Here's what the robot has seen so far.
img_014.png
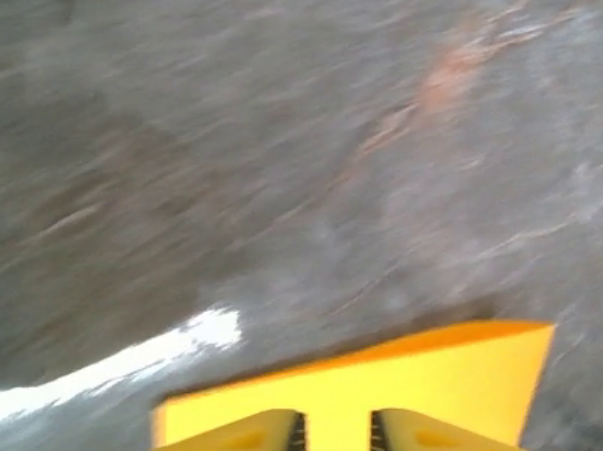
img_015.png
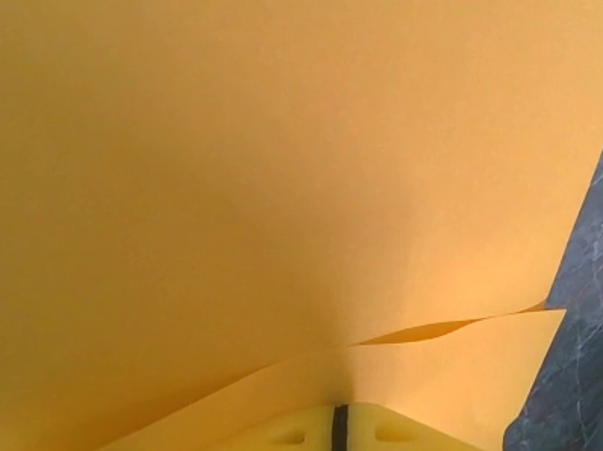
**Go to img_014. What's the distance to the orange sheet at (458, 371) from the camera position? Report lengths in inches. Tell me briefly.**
Around 5.5 inches.

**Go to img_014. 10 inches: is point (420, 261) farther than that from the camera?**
No.

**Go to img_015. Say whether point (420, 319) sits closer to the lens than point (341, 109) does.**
No.

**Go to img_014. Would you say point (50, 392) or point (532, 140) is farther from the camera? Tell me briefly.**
point (532, 140)

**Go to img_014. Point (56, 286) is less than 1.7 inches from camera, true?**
No.

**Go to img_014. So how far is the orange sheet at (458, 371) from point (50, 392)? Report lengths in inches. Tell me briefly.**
Somewhere around 3.5 inches.

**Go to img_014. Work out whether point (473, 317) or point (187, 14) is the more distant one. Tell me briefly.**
It would be point (473, 317).

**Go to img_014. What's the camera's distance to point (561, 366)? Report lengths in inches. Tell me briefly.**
That's 6.7 inches.

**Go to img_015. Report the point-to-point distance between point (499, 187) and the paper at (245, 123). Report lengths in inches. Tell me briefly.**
Best guess: 1.8 inches.

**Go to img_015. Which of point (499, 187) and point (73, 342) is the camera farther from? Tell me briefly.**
Point (499, 187) is more distant.

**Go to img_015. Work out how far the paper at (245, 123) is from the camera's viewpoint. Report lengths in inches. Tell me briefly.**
Maybe 2.6 inches.

